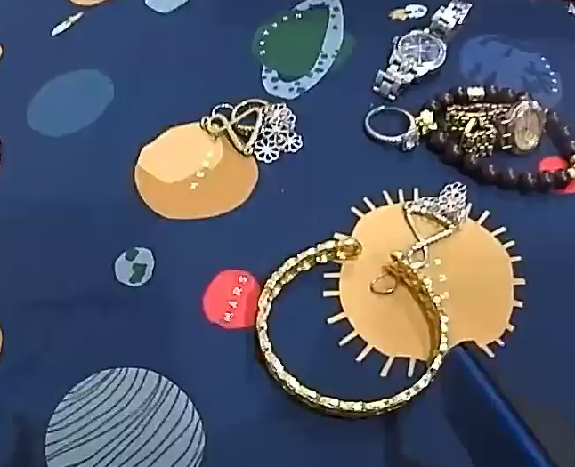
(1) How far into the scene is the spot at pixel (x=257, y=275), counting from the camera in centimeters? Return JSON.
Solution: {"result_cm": 18.0}
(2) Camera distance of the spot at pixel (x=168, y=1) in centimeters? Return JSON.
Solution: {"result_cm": 26.5}
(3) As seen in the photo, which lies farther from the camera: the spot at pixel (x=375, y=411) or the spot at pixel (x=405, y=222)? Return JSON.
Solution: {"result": "spot at pixel (x=405, y=222)"}
